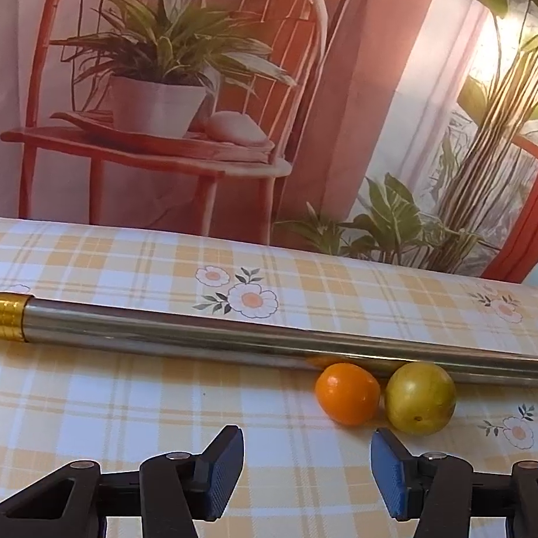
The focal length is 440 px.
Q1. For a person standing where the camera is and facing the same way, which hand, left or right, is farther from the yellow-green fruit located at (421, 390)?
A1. left

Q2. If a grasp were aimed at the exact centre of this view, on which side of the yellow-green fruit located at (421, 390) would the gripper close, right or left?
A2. left

